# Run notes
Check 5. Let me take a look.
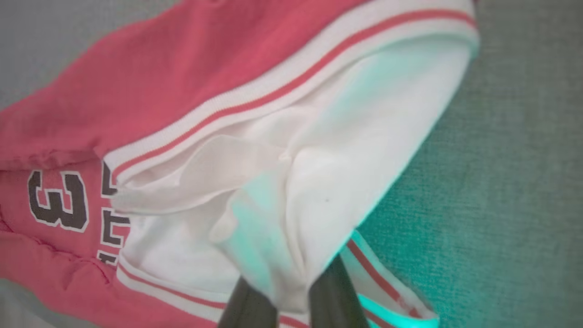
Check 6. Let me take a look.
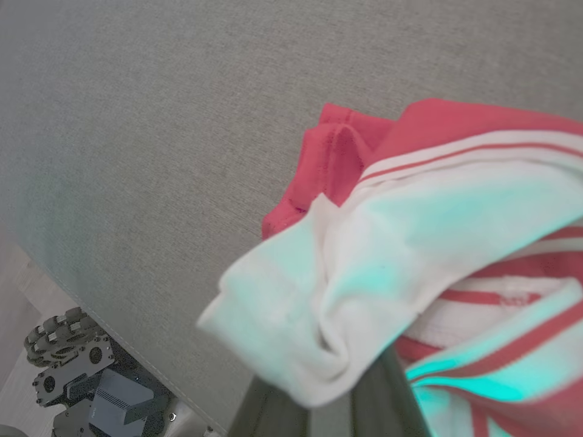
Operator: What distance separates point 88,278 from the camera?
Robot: 25.9 centimetres
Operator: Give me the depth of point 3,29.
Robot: 42.5 centimetres
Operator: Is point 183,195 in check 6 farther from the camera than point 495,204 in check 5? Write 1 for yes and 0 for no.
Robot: 1
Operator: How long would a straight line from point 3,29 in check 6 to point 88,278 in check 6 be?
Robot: 39.8 centimetres
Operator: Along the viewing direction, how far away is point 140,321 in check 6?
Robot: 23.0 centimetres
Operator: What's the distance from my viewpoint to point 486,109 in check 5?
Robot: 8.2 centimetres
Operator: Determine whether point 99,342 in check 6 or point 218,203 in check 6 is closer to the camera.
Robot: point 218,203 in check 6
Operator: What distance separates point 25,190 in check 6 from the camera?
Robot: 31.5 centimetres
